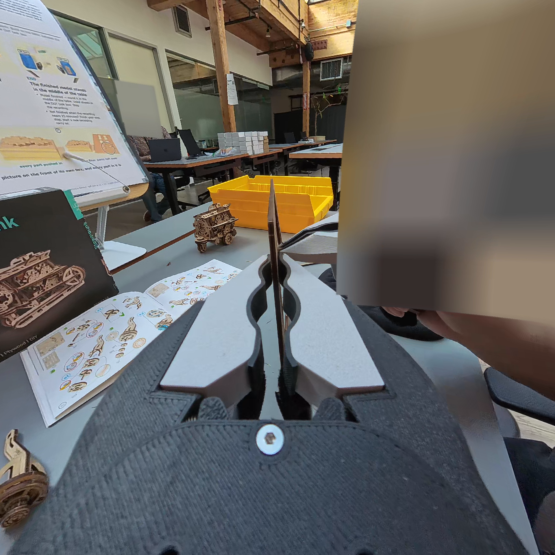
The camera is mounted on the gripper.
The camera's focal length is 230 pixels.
Of point column 269, row 313 and the small assembled wooden cart model located at column 214, row 225, the camera is closer to point column 269, row 313.
Comparing point column 71, row 151 and point column 386, row 404, the more distant object is point column 71, row 151.
Measured from the camera, the farther of point column 328, row 399 and point column 109, row 44 is point column 109, row 44.
Measured in 3D, the distance from point column 156, row 334 to the small assembled wooden cart model located at column 214, row 225 is 28.5 centimeters.
